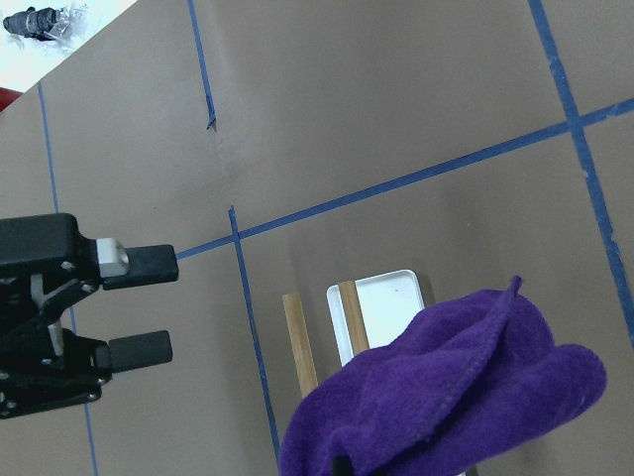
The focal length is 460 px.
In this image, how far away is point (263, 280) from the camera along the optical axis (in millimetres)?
587

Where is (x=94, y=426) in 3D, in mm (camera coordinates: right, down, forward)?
(-384, 327, 786)

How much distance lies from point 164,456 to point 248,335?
0.857 feet

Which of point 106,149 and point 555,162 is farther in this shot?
point 106,149

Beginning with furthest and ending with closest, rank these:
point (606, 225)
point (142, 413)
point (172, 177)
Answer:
point (142, 413), point (172, 177), point (606, 225)

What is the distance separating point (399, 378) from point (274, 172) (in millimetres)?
426

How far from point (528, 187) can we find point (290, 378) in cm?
34.8

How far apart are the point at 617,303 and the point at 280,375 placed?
0.372 m

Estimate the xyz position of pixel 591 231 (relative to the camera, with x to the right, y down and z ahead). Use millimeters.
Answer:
(236, -4, 394)

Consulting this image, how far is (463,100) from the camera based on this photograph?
450mm

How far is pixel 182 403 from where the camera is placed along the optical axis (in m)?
0.668

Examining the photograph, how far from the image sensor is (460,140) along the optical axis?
45.2cm

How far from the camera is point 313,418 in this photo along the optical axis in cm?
19.3

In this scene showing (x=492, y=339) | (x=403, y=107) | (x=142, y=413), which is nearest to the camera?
(x=492, y=339)

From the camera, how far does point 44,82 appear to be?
0.855 metres

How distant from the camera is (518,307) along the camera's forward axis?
203mm

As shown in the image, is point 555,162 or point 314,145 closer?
point 555,162

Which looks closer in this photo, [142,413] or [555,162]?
[555,162]

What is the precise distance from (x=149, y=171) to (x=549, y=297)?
1.863 feet

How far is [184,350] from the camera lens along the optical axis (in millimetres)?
666

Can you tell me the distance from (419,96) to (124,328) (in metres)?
0.575

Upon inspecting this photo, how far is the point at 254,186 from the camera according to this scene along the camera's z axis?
0.591 metres

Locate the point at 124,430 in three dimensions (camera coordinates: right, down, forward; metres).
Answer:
(-0.315, 0.315, 0.742)
